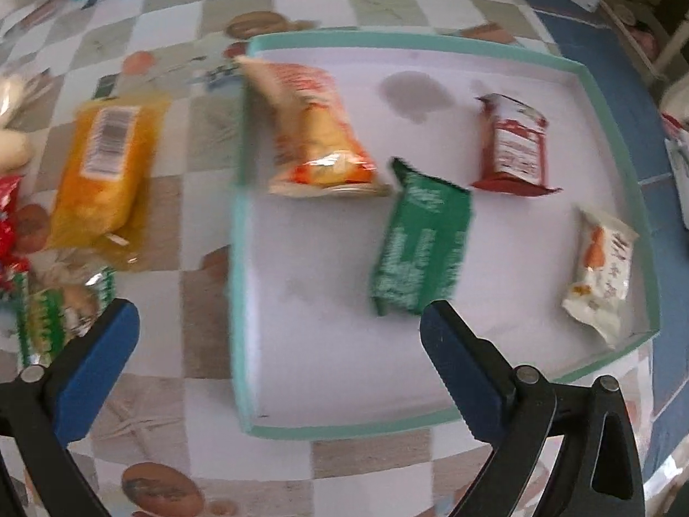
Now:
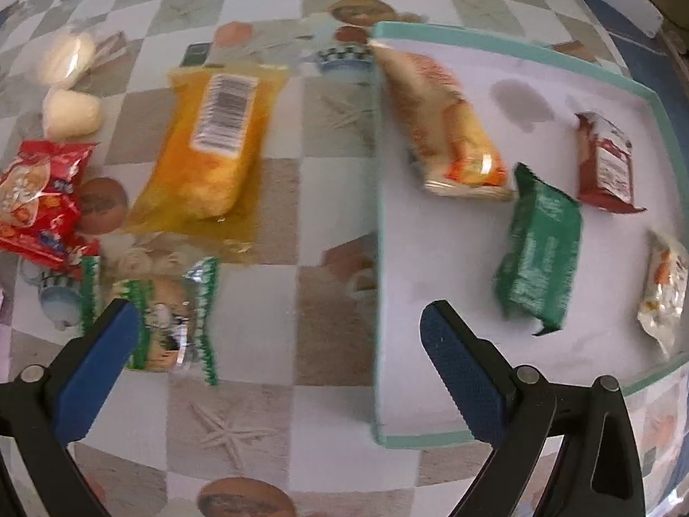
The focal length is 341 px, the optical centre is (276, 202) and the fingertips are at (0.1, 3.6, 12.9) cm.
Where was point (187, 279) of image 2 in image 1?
[89, 286]
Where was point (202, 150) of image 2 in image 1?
[90, 176]
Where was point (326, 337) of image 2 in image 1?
[208, 333]
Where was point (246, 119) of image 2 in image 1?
[127, 145]
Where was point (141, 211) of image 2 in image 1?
[54, 232]
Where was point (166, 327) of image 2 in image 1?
[74, 328]
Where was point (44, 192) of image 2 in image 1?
out of view
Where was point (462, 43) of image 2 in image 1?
[346, 43]
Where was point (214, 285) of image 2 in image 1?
[111, 290]
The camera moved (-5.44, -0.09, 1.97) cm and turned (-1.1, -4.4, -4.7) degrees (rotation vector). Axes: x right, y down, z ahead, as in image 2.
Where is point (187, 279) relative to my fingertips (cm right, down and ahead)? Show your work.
Same point in image 1: (89, 286)
Lens distortion: too large to triangulate
Estimated depth: about 16.4 cm
Right of the camera: about -4.5 cm
Down from the camera: about 3.9 cm
Offset = (right, down, depth) - fingertips = (-4.5, 3.9, 16.4) - (0.1, 3.6, 12.9) = (-4.6, 0.3, 3.5) cm
Between the fingers? no
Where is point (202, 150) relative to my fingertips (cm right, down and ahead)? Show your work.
Same point in image 1: (90, 176)
Lens distortion: too large to triangulate
Estimated depth: about 16.0 cm
Right of the camera = (x - centre x) * depth / focal length = (202 - 276) * 16.0 / 341 = -3.5 cm
Down from the camera = (y - centre y) * depth / focal length = (150 - 202) * 16.0 / 341 = -2.4 cm
Offset = (right, down, depth) - fingertips = (-3.5, -2.4, 16.0) - (0.1, 3.6, 12.9) = (-3.6, -6.0, 3.1) cm
Between the fingers? no
